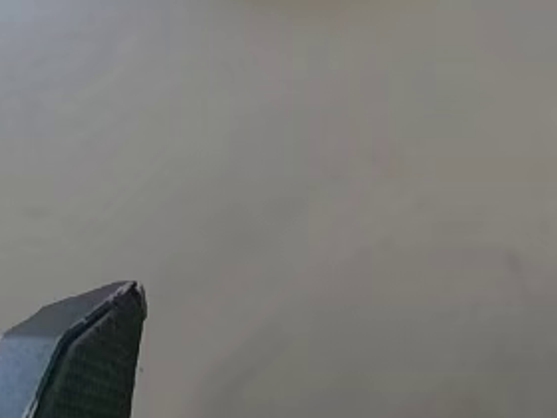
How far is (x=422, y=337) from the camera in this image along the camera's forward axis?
0.440ft

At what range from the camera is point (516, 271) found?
0.141 metres

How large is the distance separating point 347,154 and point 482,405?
0.211ft

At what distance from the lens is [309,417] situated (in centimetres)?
12.7

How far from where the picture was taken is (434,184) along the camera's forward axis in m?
0.159

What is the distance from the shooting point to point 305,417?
0.417 ft

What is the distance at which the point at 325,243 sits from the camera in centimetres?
15.1

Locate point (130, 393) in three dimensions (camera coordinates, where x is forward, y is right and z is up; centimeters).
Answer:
(9.6, -1.8, -2.3)

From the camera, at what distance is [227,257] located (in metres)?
0.151

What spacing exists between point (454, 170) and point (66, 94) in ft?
0.310

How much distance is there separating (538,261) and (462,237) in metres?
0.015

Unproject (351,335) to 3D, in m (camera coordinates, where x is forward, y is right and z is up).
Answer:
(0.137, 0.013, -0.022)

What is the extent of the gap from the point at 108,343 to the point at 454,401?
6.3 centimetres

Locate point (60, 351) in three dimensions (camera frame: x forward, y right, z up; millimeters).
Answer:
(75, -21, -14)

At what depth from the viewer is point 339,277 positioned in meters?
0.145

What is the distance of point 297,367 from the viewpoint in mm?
133
